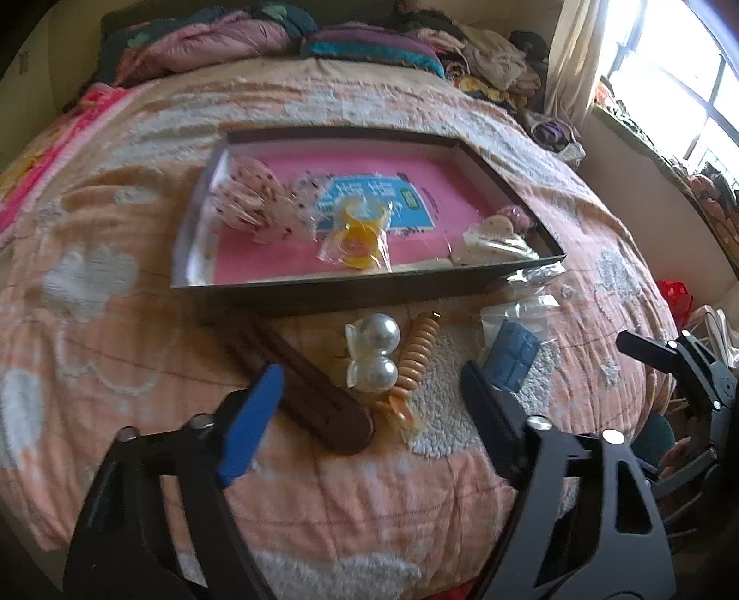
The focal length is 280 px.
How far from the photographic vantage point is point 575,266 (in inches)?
10.39

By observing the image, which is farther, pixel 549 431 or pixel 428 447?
pixel 428 447

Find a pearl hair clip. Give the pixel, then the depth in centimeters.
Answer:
(374, 350), 14.9 centimeters

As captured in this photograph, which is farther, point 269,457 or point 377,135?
point 377,135

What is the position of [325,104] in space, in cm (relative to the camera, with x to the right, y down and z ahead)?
(-7.9, -34.5, 43.1)

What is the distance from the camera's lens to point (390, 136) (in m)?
0.312

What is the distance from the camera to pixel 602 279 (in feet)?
0.892

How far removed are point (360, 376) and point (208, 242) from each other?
0.157 meters

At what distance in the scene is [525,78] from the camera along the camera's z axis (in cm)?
116.1

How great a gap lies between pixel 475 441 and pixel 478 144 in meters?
0.454

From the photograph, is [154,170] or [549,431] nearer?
[549,431]

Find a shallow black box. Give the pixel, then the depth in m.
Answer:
(369,295), 0.175 m

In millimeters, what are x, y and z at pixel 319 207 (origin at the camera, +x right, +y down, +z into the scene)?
(-43, -75, 237)

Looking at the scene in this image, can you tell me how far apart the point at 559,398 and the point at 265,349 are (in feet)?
0.712

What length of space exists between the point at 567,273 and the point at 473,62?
5.413 ft

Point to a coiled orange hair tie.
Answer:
[418, 355]

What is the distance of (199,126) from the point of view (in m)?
0.316

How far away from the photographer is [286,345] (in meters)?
0.159

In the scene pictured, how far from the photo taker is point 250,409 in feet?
0.264

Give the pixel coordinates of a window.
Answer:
(669, 83)

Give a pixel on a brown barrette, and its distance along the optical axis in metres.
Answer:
(304,383), 0.149 metres

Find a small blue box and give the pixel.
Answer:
(510, 355)

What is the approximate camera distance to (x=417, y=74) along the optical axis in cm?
82.8
